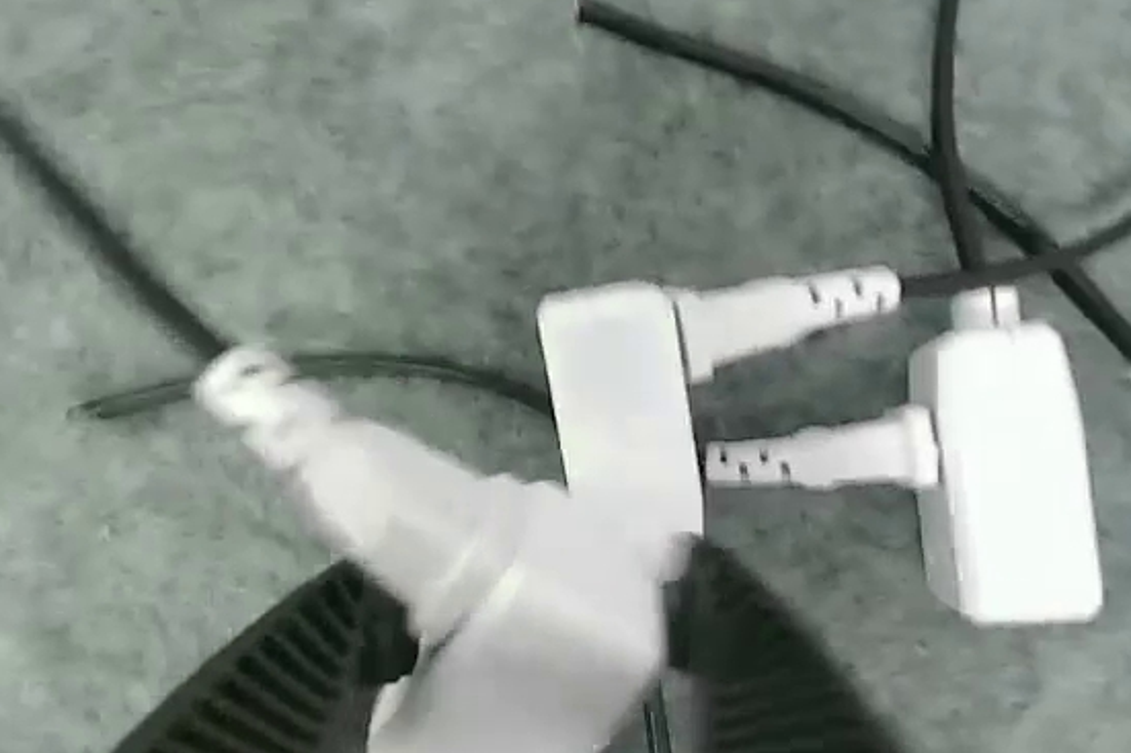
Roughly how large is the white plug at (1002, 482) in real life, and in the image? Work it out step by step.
Actual size ≈ 5.4 cm
Edge pixels: (979, 292), (1019, 622)
Apparent size = √((1019 - 979)² + (622 - 292)²) = 332 px
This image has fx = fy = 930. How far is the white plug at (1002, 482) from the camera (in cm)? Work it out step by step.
Distance = focal length · actual size / apparent size = 930 · 5.4 / 332 = 15.1 cm
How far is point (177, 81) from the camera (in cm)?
18.2
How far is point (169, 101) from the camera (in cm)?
18.3
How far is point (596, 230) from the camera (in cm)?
17.6
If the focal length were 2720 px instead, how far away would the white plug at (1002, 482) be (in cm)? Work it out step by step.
Distance = focal length · actual size / apparent size = 2720 · 5.4 / 332 = 44.2 cm
